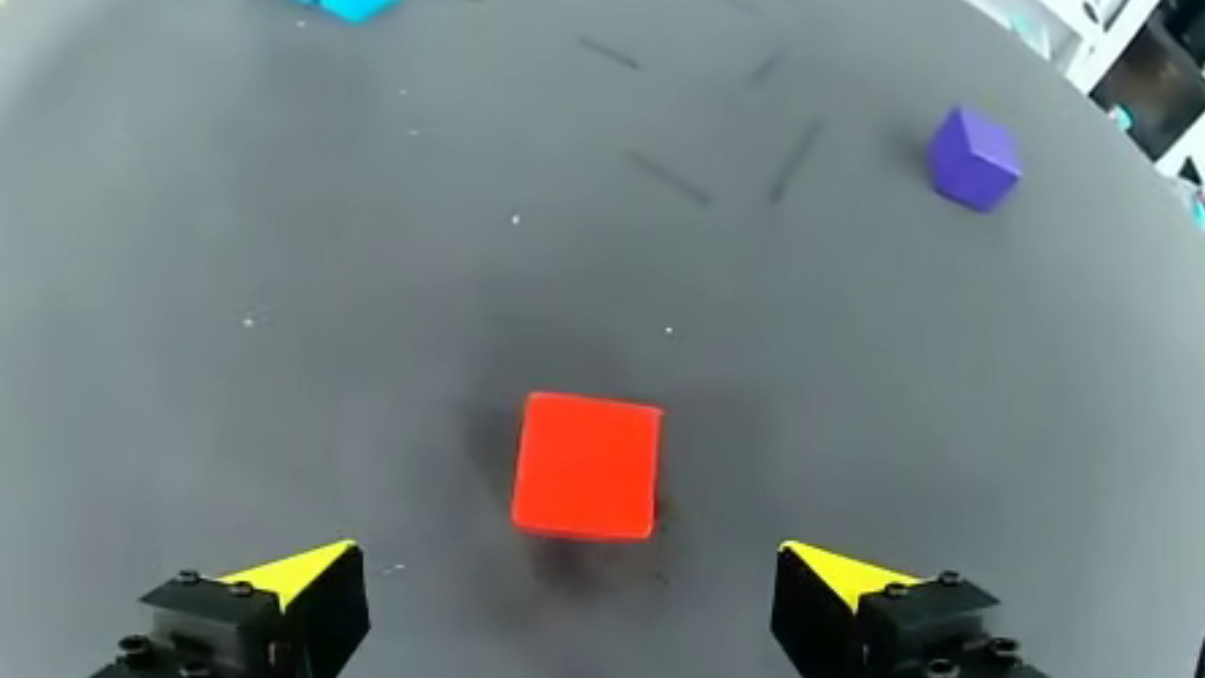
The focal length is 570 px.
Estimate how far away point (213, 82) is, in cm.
20.1
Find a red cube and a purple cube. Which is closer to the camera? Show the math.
Red cube: pixel (587, 450), depth: about 12.0 cm
Purple cube: pixel (977, 168), depth: about 18.1 cm
Depths: 12.0 < 18.1
Closer: red cube
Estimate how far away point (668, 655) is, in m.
0.132
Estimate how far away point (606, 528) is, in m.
0.114
